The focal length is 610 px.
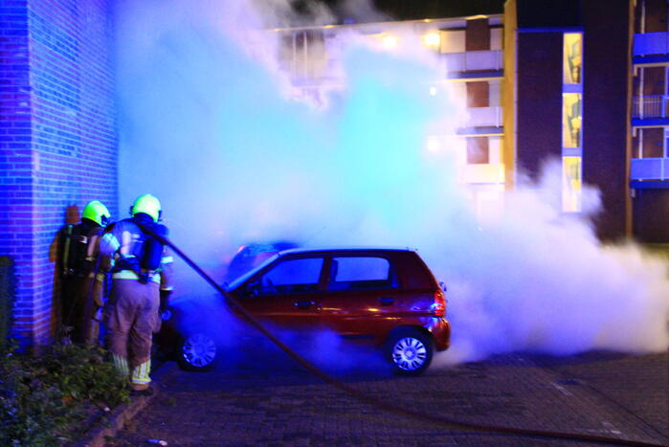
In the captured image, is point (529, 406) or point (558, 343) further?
point (558, 343)

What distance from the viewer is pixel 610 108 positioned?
25453 mm

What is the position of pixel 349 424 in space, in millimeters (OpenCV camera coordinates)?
(140, 1833, 5586)

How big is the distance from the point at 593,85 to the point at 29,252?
79.9ft

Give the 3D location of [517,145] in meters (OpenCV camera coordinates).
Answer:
(7.49, -3.22, 25.09)

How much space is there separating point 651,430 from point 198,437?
4.09 metres

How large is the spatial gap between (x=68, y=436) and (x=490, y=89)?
2542 centimetres

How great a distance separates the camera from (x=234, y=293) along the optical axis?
739cm

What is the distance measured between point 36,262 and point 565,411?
5664mm

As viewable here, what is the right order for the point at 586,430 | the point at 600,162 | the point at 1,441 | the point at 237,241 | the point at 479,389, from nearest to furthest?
the point at 1,441 < the point at 586,430 < the point at 479,389 < the point at 237,241 < the point at 600,162

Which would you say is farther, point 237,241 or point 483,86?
point 483,86

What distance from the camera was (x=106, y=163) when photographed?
8812 millimetres

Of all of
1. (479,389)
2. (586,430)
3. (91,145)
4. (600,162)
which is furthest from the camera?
(600,162)

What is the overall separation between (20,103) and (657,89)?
2842 centimetres

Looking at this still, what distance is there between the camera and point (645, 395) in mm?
6777

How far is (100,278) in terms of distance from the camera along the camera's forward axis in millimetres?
6547

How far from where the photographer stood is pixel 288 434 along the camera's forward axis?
5.34 meters

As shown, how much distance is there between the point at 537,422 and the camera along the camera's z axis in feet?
18.6

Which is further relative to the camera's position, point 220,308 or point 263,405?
point 220,308

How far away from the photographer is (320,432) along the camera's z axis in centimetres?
538

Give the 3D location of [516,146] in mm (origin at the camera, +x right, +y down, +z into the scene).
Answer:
(7436, -3131, 25047)

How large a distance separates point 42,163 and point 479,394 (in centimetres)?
534

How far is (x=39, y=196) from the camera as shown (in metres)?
6.58
